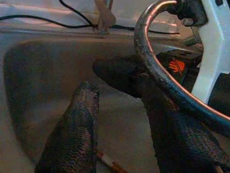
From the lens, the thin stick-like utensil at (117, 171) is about 33 cm away.
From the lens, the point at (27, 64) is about 32 cm away.
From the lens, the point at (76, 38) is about 39 cm away.
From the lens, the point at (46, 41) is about 35 cm away.
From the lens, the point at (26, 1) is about 39 cm away.
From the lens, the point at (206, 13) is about 12 cm away.
